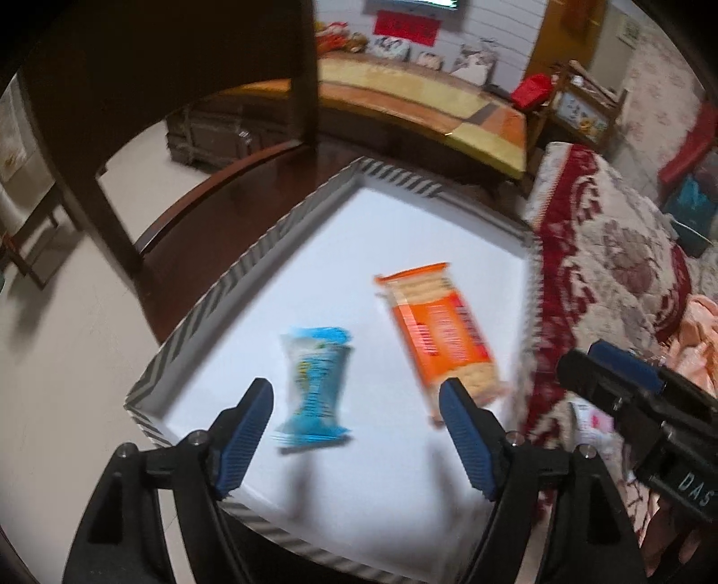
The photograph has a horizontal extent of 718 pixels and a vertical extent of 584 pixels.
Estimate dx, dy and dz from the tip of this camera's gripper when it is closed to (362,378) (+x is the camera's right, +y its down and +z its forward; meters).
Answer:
(0.006, 0.013, 0.054)

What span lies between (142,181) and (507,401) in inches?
61.88

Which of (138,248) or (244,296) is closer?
(244,296)

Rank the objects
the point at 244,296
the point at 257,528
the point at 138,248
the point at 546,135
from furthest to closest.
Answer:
the point at 546,135
the point at 138,248
the point at 244,296
the point at 257,528

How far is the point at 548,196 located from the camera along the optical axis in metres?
0.387

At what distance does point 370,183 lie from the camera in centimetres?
29.7

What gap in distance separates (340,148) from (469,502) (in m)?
0.449

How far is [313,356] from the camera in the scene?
0.163 m

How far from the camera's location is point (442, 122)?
0.460 meters

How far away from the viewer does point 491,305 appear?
23.2 cm

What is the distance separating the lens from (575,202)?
1.177ft

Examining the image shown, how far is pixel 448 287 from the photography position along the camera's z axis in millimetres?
209

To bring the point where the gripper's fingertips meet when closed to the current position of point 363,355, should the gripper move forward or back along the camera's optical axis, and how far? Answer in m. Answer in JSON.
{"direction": "forward", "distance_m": 0.064}

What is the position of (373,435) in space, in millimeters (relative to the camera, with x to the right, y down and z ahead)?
(12, 81, 165)

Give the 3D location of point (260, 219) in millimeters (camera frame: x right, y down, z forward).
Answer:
(-100, -95, 268)

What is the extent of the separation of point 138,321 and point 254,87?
2.396 feet

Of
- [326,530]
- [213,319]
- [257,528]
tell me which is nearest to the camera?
[257,528]

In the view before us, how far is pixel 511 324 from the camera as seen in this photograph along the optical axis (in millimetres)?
223

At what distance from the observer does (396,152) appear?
0.540 meters

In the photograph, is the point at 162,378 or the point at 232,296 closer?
the point at 162,378

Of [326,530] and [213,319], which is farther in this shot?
[213,319]

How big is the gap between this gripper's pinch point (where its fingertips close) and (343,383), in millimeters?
54

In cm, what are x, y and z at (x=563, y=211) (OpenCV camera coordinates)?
(37.9, -17.8, 37.2)

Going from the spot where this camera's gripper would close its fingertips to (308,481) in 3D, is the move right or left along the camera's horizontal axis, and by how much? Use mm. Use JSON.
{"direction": "left", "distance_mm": 29}

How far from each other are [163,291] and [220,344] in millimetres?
92

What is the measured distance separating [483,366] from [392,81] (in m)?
0.910

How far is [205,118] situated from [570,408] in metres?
1.243
